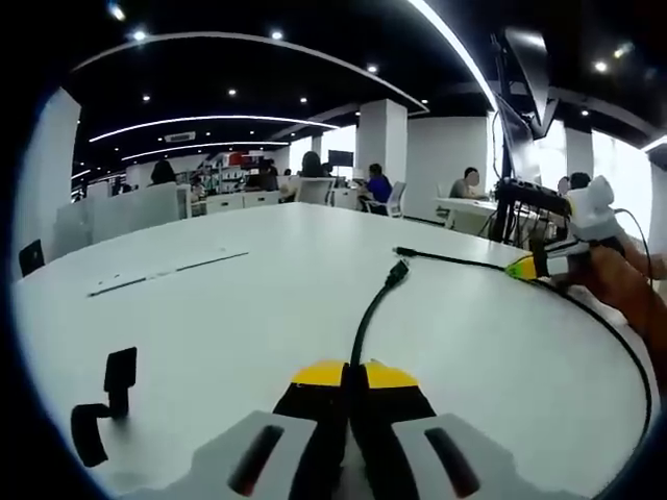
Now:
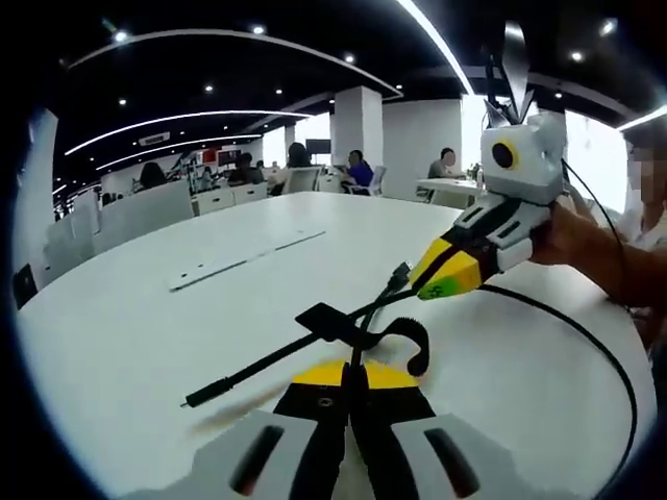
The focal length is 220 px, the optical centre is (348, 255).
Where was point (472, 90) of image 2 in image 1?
[497, 106]
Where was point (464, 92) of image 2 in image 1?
[490, 109]
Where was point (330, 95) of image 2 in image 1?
[356, 107]
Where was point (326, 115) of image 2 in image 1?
[353, 127]
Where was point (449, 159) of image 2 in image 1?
[473, 179]
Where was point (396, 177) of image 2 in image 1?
[416, 195]
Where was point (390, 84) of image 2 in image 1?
[416, 99]
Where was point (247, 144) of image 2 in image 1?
[274, 151]
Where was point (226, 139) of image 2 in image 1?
[253, 144]
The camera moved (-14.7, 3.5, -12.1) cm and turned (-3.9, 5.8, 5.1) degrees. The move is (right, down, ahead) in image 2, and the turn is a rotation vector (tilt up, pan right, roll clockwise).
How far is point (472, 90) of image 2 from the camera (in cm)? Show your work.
Same point in image 1: (497, 106)
Lens distortion: too large to triangulate
Estimated depth ≈ 271.7 cm
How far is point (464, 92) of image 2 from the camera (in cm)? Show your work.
Same point in image 1: (490, 109)
Lens distortion: too large to triangulate
Estimated depth ≈ 321.6 cm
